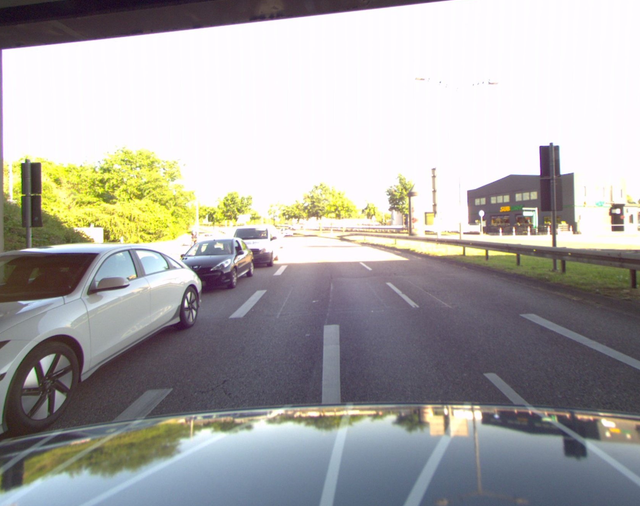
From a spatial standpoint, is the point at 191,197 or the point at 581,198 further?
the point at 191,197

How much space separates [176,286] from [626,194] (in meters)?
55.5

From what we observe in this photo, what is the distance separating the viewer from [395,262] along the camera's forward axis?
615 inches

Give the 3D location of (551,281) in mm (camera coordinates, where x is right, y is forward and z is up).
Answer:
(5636, 8020, -696)

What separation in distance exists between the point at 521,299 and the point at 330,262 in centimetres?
1047

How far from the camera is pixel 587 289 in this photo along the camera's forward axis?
6.85 meters

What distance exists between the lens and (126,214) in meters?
44.6

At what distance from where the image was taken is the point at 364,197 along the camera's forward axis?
66.2 m

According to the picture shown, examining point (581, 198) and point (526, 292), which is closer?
point (526, 292)

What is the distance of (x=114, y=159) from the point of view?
54476 mm

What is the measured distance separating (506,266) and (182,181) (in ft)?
192

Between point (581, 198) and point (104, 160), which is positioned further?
point (104, 160)

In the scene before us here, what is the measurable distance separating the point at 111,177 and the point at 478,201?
5848cm

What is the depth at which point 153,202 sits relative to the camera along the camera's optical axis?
47533 millimetres

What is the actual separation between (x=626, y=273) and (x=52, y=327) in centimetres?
830

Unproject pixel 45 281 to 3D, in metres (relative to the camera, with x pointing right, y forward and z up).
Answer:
(-2.96, 4.14, -0.29)

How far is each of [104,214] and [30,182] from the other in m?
36.6

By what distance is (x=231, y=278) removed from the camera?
9794 millimetres

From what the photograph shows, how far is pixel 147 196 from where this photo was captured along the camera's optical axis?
52808 mm

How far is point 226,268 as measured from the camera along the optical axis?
31.9ft

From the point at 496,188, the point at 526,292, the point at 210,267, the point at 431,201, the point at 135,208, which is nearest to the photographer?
the point at 526,292

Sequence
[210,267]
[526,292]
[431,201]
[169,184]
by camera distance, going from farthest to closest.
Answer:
[169,184] > [431,201] > [210,267] > [526,292]

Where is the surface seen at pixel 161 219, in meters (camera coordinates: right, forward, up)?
(-20.30, 47.52, 4.50)
